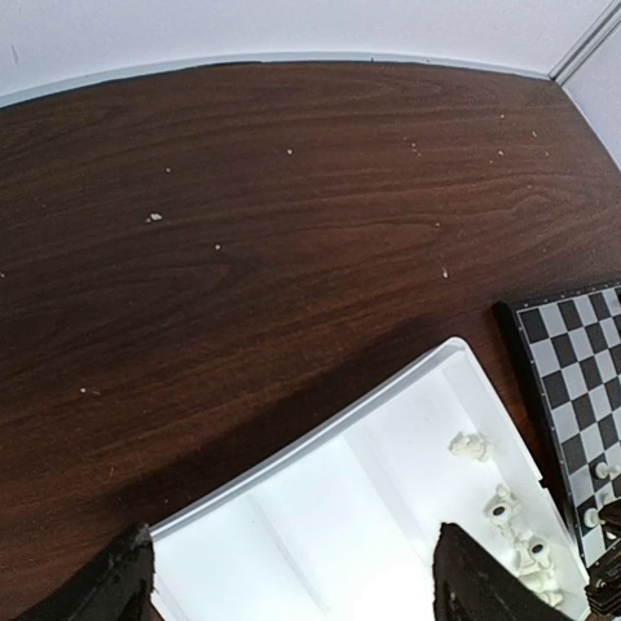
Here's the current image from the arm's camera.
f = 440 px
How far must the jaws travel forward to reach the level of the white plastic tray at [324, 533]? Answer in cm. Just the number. 12.5
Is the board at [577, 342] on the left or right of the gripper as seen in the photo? right
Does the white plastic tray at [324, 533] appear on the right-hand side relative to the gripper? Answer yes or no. yes
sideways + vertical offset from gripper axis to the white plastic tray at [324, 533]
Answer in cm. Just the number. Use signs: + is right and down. [2.0, 15.3]
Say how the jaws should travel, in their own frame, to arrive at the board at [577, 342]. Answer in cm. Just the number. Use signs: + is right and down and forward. [28.3, 8.4, 27.1]
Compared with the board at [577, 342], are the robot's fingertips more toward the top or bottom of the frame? bottom
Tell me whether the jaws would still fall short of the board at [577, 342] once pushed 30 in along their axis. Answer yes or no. no
